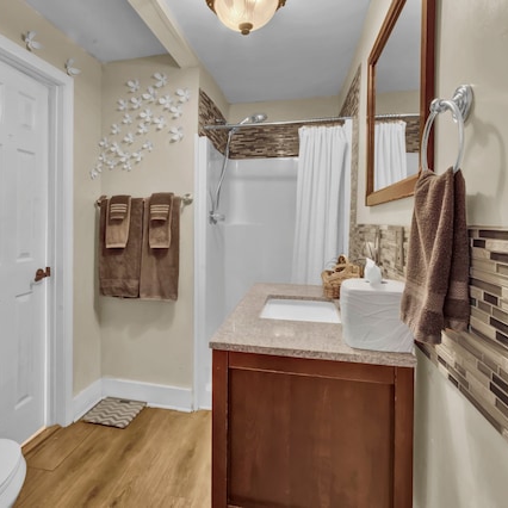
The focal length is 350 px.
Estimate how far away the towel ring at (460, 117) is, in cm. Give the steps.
Opposite edges: (469, 85), (454, 171)
Real span ≈ 19.0 cm
Apparent span = √((469 - 454)² + (171 - 85)²) = 87 px
Depth = focal length · real span / apparent span = 350 · 19.0 / 87 = 76.4 cm
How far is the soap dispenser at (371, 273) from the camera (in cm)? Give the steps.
Opposite edges: (371, 259), (373, 285)
Real span ≈ 8.2 cm
Apparent span = √((373 - 371)² + (285 - 259)²) = 26 px
Depth = focal length · real span / apparent span = 350 · 8.2 / 26 = 110.4 cm
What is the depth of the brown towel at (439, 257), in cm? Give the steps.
Opposite edges: (433, 172), (432, 345)
Real span ≈ 35.5 cm
Apparent span = √((433 - 432)² + (345 - 172)²) = 173 px
Depth = focal length · real span / apparent span = 350 · 35.5 / 173 = 71.8 cm
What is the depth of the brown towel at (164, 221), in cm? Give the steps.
Opposite edges: (163, 192), (163, 249)
Real span ≈ 37.1 cm
Apparent span = 249 - 192 = 57 px
Depth = focal length · real span / apparent span = 350 · 37.1 / 57 = 227.8 cm
